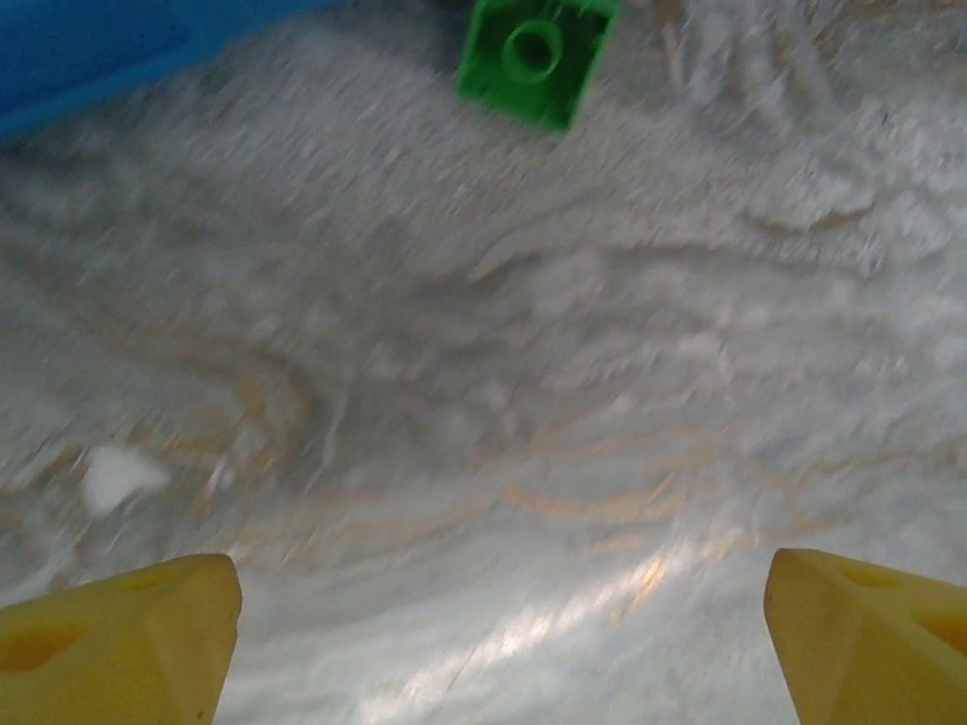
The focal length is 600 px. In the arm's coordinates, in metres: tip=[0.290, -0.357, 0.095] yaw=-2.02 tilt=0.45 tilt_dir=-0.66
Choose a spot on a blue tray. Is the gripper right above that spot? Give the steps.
Blue tray: at (71, 53)
Where the gripper would land: (473, 487)
Gap right in the image: about -0.084 m
Gap up in the image: about 0.099 m
Image right, in the arm's axes = (cos(yaw), sin(yaw)) = (cos(-2.02), sin(-2.02)) = (-0.434, -0.901)
Image up, in the arm's axes = (-sin(yaw), cos(yaw)) = (0.901, -0.434)
Move = gap right * image right + gap up * image up = -0.084 * (-0.434, -0.901) + 0.099 * (0.901, -0.434) = (0.126, 0.033) m
New position = tip + move = (0.290, -0.357) + (0.126, 0.033) = (0.416, -0.324) m
Distance to move = sqrt(0.126^2 + 0.033^2) = 0.130 m
Lined up (within 0.02 m)? 0.130 >= 0.02, so no
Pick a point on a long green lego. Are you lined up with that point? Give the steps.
Long green lego: at (532, 52)
Where the gripper would land: (473, 487)
Gap right in the image: about 0.014 m
Gap up in the image: about 0.111 m
Image right, in the arm's axes = (cos(yaw), sin(yaw)) = (cos(-2.02), sin(-2.02)) = (-0.434, -0.901)
Image up, in the arm's axes = (-sin(yaw), cos(yaw)) = (0.901, -0.434)
Move = gap right * image right + gap up * image up = 0.014 * (-0.434, -0.901) + 0.111 * (0.901, -0.434) = (0.094, -0.061) m
New position = tip + move = (0.290, -0.357) + (0.094, -0.061) = (0.384, -0.418) m
Distance to move = sqrt(0.094^2 + (-0.061)^2) = 0.112 m
Lined up (within 0.02 m)? 0.112 >= 0.02, so no
